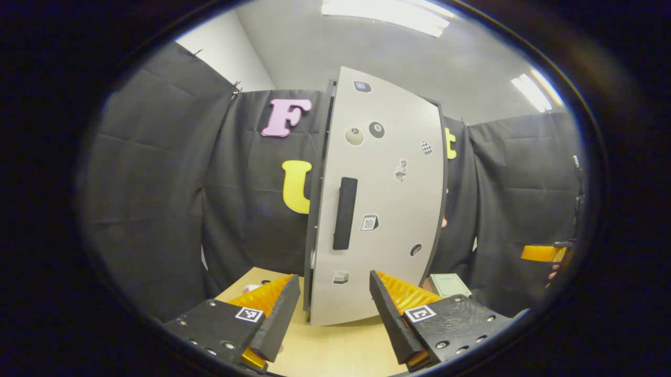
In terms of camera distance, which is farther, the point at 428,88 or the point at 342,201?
the point at 428,88

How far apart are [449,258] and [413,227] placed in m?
0.77

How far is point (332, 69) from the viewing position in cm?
182.5

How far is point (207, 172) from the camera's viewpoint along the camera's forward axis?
85.9cm

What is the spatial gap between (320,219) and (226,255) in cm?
90.7

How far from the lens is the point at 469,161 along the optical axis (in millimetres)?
934

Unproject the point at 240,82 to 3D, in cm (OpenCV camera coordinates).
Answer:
(-83.4, -109.3, 100.6)

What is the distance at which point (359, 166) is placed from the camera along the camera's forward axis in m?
0.41

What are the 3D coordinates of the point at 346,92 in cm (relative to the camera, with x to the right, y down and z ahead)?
(3.4, -32.5, 40.5)

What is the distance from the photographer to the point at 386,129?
0.42 meters

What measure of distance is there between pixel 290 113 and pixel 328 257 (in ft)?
3.32

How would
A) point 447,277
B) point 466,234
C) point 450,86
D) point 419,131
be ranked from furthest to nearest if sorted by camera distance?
point 450,86, point 466,234, point 447,277, point 419,131

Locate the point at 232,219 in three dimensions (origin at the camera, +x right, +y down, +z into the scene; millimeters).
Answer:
(-625, 197, 879)

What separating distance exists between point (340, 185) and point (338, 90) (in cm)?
31.2

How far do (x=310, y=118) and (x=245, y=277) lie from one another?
1192 mm

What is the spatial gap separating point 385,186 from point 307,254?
302mm

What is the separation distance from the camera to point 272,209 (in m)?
0.91

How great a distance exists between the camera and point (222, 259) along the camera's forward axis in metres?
0.86

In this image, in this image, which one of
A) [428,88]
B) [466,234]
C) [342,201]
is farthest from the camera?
[428,88]

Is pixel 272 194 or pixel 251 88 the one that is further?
pixel 251 88

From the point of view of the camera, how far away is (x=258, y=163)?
3.028ft

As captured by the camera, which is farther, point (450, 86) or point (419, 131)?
point (450, 86)

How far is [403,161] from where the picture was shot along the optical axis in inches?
17.16
